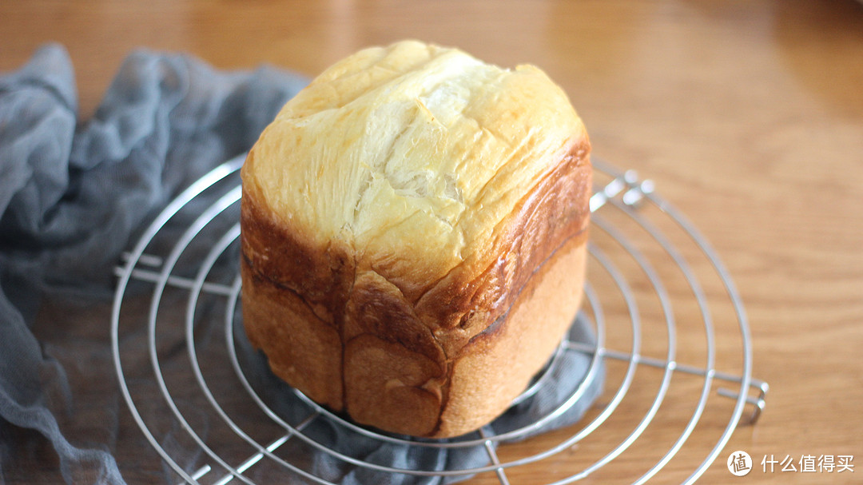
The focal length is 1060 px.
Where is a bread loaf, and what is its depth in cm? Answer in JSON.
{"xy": [417, 237], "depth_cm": 42.1}
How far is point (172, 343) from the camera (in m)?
0.532
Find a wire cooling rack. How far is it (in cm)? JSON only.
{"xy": [625, 308], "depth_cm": 57.0}
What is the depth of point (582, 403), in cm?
51.3
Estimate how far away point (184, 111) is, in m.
0.633
